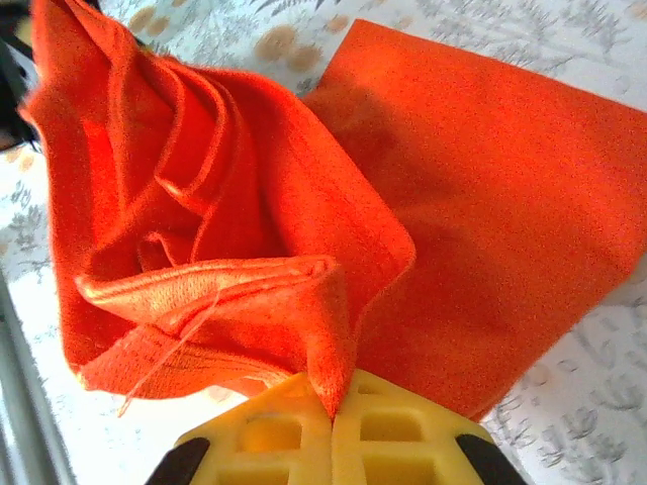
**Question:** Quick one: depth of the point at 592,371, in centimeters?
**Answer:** 17.1 centimeters.

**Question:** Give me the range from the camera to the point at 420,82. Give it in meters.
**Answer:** 0.253 meters.

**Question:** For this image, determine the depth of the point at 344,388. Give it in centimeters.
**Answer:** 7.8 centimeters.

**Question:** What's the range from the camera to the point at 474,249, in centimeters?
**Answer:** 19.7 centimeters.

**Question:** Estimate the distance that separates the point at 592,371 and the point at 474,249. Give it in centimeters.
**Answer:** 7.3 centimeters.

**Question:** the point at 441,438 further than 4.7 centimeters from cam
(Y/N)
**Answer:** Y.

